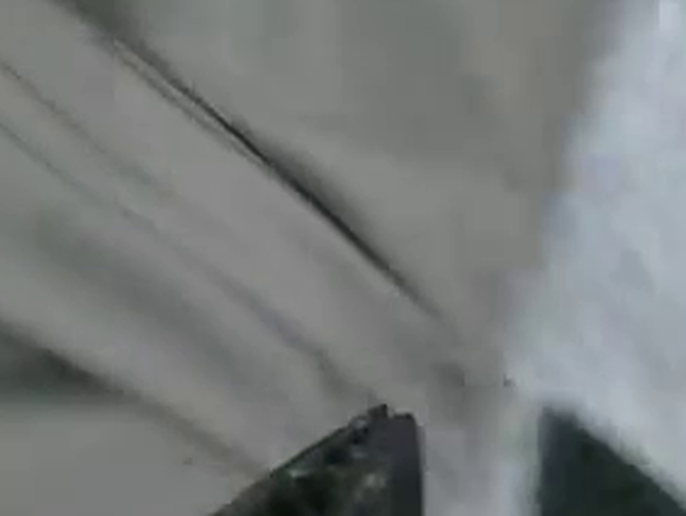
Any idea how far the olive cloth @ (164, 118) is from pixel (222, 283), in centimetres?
2.8 cm
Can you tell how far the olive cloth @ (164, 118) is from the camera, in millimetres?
181 mm
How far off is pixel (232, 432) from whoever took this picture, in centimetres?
18.8 cm
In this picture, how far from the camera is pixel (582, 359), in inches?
7.9 in
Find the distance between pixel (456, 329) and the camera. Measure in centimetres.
19.4 cm
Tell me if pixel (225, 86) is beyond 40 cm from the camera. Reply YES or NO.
NO
